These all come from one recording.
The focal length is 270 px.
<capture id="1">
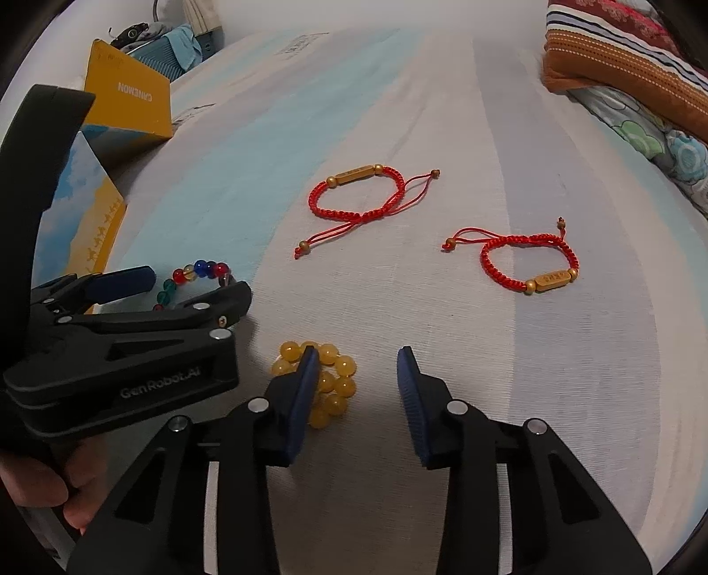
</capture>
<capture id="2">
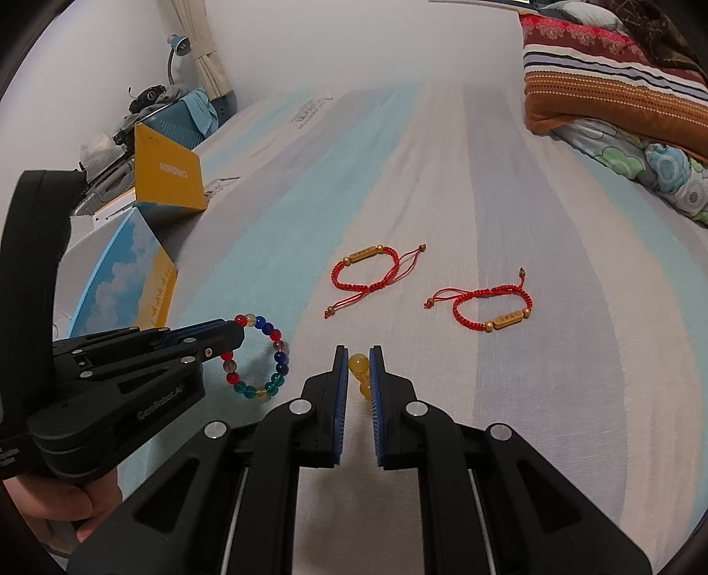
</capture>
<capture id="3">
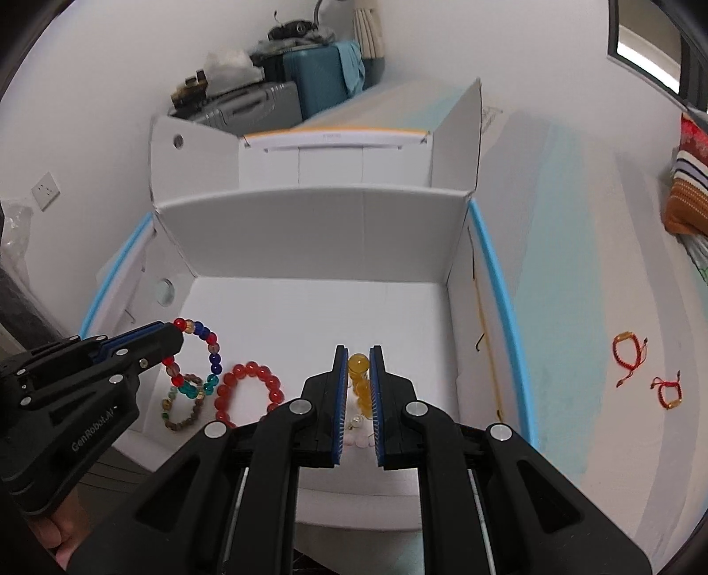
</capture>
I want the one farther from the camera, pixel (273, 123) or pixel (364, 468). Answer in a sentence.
Of pixel (273, 123) and pixel (364, 468), the more remote from the camera is pixel (273, 123).
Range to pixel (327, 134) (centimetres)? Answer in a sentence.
From where the picture was taken, pixel (327, 134) is about 40.5 cm away.
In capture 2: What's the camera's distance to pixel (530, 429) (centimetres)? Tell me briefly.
Pixel (530, 429) appears at a camera distance of 14.7 cm.
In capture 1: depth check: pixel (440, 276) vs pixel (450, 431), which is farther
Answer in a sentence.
Of pixel (440, 276) and pixel (450, 431), the more distant from the viewpoint is pixel (440, 276).
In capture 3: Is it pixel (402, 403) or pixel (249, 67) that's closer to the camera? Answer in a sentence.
Looking at pixel (402, 403) and pixel (249, 67), what sits nearer the lens is pixel (402, 403).
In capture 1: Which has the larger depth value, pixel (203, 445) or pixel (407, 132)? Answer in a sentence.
Of pixel (203, 445) and pixel (407, 132), the camera is farther from pixel (407, 132).
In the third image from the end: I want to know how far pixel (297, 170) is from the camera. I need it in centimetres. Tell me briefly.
Pixel (297, 170) has a depth from the camera of 20.7 cm.
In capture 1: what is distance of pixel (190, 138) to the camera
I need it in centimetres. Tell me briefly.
Measured from the camera, pixel (190, 138) is 29.0 cm away.
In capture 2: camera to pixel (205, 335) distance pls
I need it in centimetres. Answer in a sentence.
The distance between the camera and pixel (205, 335) comes out to 13.8 cm.
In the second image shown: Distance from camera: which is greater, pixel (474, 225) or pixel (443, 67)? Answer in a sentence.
Of pixel (474, 225) and pixel (443, 67), the one farther from the camera is pixel (443, 67).
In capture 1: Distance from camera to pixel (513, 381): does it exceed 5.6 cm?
yes
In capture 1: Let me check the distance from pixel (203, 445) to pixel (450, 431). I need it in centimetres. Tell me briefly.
The estimated distance from pixel (450, 431) to pixel (203, 445) is 7.4 cm.
